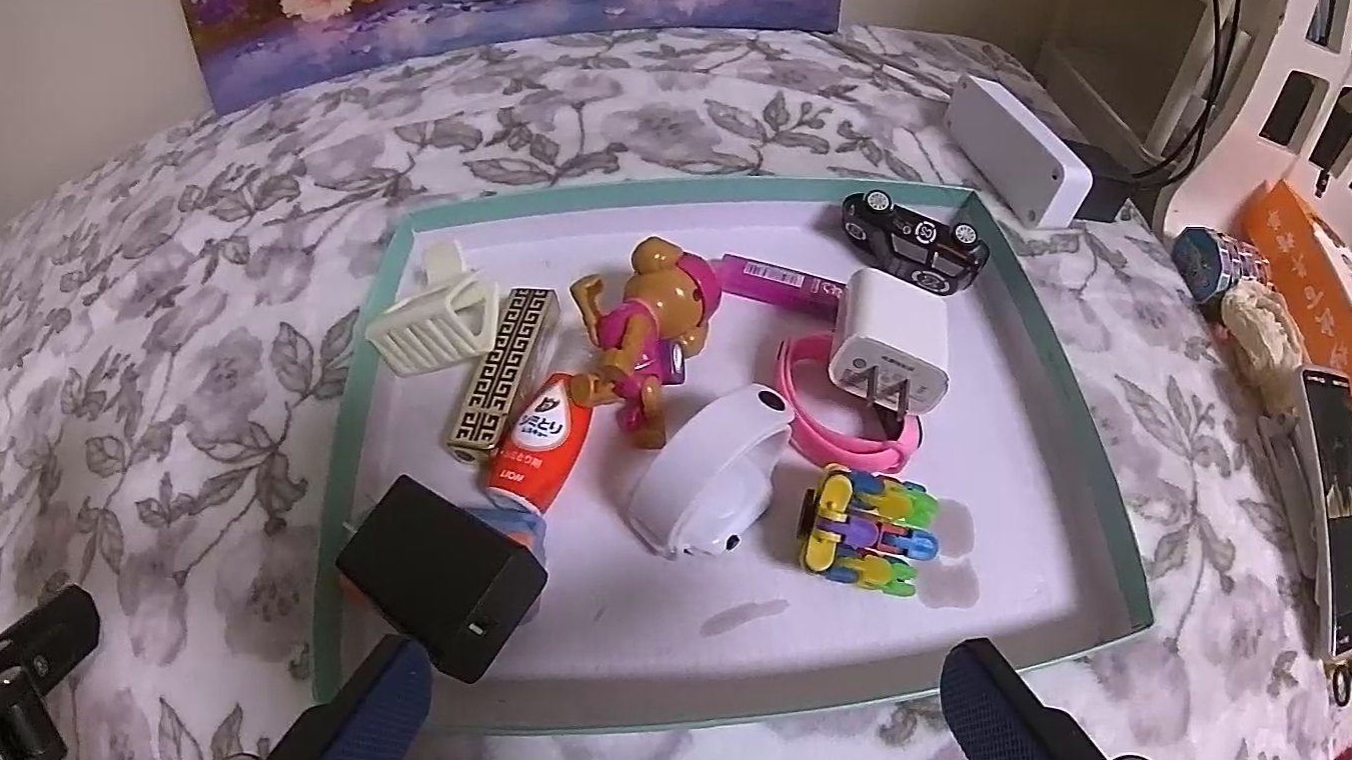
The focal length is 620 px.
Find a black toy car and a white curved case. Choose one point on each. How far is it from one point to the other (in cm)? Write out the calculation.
Black toy car: at (916, 239), depth ≈ 25.6 cm
White curved case: at (711, 474), depth ≈ 18.2 cm
Difference in the image plane ≈ 14.5 cm
Depth difference = 25.6 - 18.2 = 7.4 cm
Distance = √(difference in the image plane² + depth difference²) = √(14.5² + 7.4²) = 16.3 cm
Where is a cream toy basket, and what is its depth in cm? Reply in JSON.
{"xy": [435, 319], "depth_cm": 22.3}
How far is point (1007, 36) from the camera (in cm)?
46.3
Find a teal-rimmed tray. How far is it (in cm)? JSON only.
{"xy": [1061, 374], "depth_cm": 22.8}
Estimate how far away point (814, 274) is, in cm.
28.0
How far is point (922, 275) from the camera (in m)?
0.27
